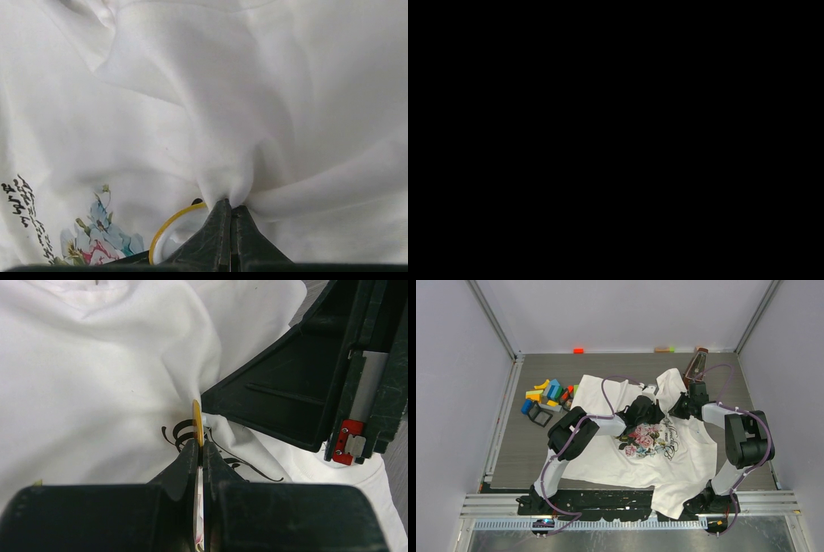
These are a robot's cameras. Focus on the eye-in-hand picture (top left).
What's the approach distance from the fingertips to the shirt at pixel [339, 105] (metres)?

0.018 m more.

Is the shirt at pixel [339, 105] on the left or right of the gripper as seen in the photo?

Right, as far as I can tell.

